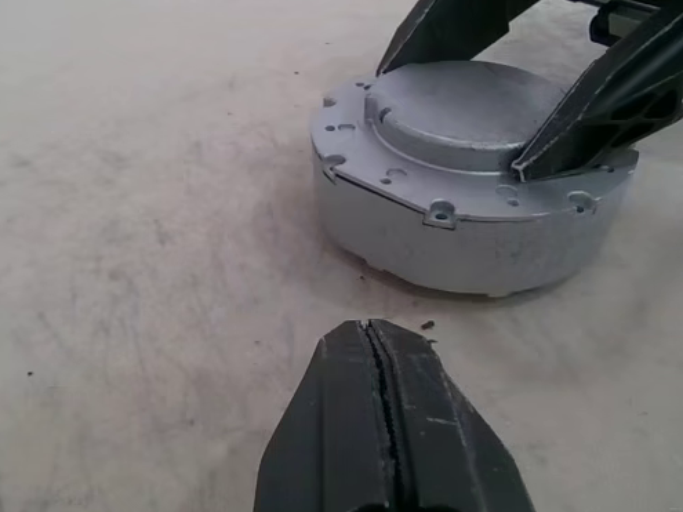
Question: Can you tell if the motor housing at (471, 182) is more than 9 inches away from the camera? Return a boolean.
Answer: false

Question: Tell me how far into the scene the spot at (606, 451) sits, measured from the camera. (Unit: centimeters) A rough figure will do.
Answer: 11 centimeters

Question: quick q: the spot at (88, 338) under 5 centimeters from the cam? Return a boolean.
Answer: false

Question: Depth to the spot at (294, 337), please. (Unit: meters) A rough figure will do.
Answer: 0.13 meters

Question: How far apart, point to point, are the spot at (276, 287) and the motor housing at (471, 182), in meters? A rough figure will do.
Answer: 0.05 meters

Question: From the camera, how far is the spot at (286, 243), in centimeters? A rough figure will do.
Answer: 16 centimeters

